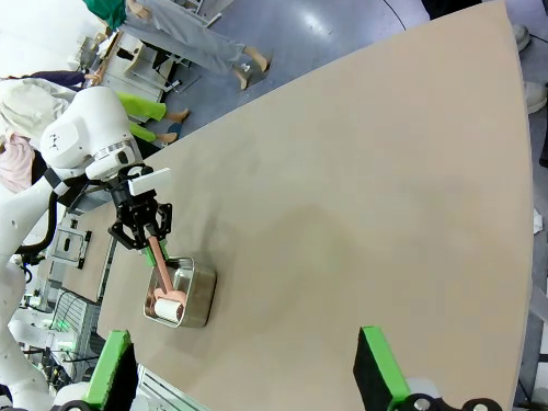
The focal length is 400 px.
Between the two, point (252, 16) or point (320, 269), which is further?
point (252, 16)

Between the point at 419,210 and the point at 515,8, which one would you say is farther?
the point at 515,8

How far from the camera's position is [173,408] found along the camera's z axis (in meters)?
0.913

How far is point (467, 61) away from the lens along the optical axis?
0.433 metres

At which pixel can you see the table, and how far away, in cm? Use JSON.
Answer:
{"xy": [363, 184], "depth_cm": 50.5}

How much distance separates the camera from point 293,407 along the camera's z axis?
0.457 meters

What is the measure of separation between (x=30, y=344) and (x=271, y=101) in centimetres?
191.4

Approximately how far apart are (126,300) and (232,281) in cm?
49.5

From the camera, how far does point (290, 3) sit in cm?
267.4

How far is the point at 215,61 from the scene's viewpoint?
270.4cm

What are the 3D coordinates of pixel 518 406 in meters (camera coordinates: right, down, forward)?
(0.698, 0.542, 0.860)

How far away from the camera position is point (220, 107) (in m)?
3.163

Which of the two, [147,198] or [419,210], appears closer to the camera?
[419,210]

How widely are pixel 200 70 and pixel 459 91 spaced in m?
3.829

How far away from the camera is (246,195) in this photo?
2.328 ft

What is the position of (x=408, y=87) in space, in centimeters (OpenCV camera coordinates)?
(18.0, -16.0, 49.7)

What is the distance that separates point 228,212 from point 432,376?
0.490 meters

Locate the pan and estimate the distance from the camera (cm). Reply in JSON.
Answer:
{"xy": [202, 296], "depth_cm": 65.5}

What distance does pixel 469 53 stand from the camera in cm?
43.4
